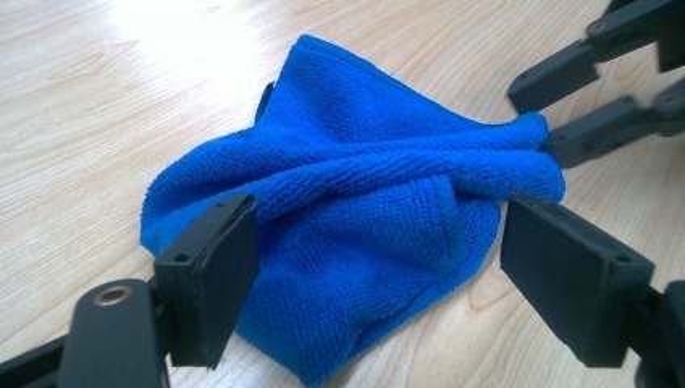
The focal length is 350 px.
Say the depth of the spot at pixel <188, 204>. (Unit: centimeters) 12.4
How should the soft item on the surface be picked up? Pinch a raised fold firmly between the fingers and lift it straight up.
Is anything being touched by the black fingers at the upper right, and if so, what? They appear to be touching the blue cloth.
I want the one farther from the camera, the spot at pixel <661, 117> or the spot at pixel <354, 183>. spot at pixel <661, 117>
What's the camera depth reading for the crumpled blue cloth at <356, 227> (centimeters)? 10.2
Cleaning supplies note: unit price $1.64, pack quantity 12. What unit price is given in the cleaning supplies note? The unit price given is $1.64.
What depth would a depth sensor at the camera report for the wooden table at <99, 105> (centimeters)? 21.0
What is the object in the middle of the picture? It is a crumpled blue cloth that looks like a small towel.
